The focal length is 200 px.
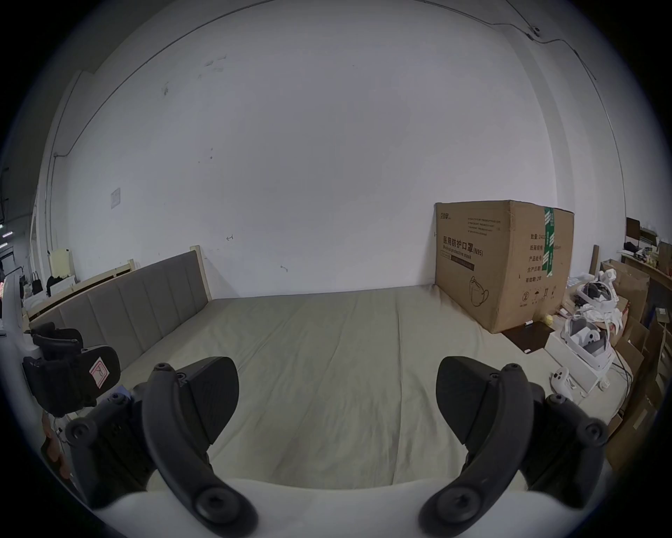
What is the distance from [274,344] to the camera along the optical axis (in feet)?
2.259

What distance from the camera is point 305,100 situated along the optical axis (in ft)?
2.912

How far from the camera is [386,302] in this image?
977mm

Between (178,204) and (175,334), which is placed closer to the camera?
(175,334)

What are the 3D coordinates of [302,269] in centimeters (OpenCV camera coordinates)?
(-19.4, 0.3, 115.7)

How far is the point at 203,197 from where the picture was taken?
1.035 metres

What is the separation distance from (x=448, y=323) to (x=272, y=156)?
122.7cm

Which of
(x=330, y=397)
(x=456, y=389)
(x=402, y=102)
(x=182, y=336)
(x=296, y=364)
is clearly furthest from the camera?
(x=402, y=102)

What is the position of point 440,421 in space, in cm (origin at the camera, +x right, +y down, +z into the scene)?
(23.6, 34.4, 32.2)

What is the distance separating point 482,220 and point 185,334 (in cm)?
140.2

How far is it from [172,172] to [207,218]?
499 mm

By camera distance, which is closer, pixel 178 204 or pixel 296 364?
pixel 296 364

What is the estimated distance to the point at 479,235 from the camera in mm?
666

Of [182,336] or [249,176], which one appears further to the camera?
[249,176]

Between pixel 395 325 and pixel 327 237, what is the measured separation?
609 mm

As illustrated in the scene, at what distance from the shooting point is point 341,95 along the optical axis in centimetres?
87.4

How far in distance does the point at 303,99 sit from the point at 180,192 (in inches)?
39.41

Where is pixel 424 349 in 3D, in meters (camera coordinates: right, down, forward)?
(0.292, 0.267, 0.584)

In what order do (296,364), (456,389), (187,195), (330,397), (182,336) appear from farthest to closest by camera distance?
(187,195)
(182,336)
(296,364)
(330,397)
(456,389)

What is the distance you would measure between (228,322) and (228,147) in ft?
3.360

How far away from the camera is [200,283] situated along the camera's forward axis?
1.089 m

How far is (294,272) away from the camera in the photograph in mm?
1161

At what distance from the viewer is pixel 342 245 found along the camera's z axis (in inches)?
44.05
